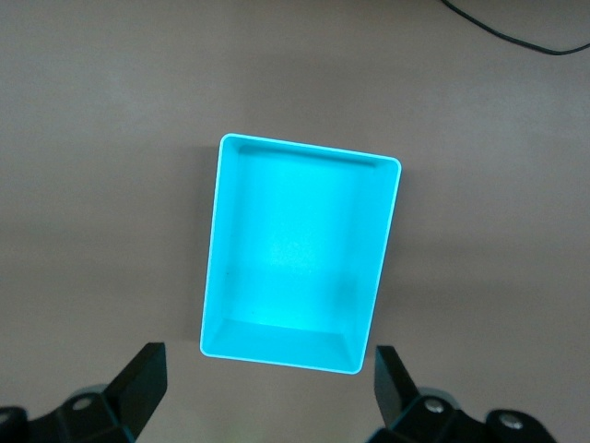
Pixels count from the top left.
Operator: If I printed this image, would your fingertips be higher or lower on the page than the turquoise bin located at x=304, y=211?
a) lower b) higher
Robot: a
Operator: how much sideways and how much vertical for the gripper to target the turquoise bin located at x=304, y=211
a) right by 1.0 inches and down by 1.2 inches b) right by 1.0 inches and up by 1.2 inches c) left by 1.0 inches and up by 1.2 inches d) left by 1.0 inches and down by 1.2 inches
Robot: b
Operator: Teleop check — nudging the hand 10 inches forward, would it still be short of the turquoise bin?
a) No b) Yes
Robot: b
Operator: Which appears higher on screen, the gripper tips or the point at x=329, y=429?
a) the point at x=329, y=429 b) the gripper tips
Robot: b
